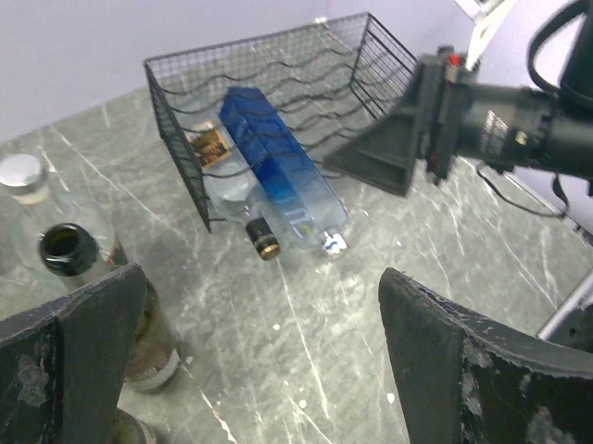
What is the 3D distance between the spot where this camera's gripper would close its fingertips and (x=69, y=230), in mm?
136

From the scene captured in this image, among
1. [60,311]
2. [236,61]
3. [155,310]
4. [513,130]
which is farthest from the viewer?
[236,61]

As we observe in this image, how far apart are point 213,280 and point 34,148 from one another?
357 millimetres

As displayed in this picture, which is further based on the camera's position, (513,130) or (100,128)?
(100,128)

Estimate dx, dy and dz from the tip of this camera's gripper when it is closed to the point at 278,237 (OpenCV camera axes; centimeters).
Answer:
(-1.3, 0.4, 42.4)

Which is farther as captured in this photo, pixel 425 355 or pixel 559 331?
pixel 559 331

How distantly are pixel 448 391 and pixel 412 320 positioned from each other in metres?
0.03

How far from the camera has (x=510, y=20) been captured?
24.68 inches

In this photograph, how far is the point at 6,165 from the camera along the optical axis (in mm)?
302

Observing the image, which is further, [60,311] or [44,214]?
[44,214]

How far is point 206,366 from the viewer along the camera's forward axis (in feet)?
1.53

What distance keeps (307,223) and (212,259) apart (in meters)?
0.14

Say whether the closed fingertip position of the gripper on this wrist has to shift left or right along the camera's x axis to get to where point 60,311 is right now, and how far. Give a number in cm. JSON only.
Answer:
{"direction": "left", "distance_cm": 4.2}

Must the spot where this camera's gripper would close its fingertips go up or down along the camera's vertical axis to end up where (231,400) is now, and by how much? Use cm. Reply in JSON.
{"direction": "down", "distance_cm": 18.5}

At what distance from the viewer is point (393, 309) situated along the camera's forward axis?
13.3 cm

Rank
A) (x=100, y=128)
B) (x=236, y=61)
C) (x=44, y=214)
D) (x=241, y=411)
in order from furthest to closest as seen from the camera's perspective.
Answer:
(x=236, y=61) → (x=100, y=128) → (x=241, y=411) → (x=44, y=214)

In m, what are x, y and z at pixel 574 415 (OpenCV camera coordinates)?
(0.039, 0.027, 0.057)

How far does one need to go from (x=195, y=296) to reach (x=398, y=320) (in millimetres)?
420

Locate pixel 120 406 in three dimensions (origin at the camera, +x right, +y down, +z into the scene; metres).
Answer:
(-0.194, 0.204, 0.429)

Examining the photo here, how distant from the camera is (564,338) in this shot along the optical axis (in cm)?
54.3

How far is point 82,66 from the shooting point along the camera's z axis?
0.60 metres

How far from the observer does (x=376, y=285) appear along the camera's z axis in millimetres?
555

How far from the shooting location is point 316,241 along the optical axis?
0.57 m

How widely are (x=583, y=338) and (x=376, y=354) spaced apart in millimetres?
224

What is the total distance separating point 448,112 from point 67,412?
0.920 feet

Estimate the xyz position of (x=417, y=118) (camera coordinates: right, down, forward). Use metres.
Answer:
(0.083, -0.071, 0.281)

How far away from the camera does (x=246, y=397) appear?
454mm
